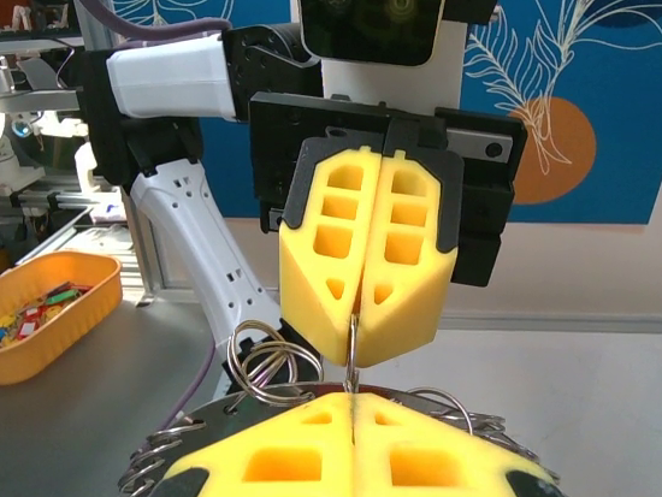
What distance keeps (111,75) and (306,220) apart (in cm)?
35.4

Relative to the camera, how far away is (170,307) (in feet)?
2.475

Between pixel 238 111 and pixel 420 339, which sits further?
pixel 238 111

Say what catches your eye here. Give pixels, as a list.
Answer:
- keyring (352, 338)

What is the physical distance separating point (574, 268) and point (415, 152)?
711 millimetres

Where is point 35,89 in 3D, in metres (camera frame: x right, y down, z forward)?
(-0.466, -0.251, 0.757)

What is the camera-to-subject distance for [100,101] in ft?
1.368

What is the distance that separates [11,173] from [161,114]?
966 mm

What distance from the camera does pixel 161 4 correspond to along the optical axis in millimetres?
619

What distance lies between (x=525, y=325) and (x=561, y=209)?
18.6cm

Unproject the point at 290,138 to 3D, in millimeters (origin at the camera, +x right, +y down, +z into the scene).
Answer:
(-15, -40, 173)

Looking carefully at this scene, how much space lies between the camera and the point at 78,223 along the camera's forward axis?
102.8 cm

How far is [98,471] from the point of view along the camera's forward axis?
499 mm

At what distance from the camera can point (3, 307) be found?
717 millimetres

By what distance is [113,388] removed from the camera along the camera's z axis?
602mm

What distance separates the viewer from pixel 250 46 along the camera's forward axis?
0.283 meters

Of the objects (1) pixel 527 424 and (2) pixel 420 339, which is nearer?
(2) pixel 420 339

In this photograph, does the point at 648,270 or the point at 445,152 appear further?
the point at 648,270
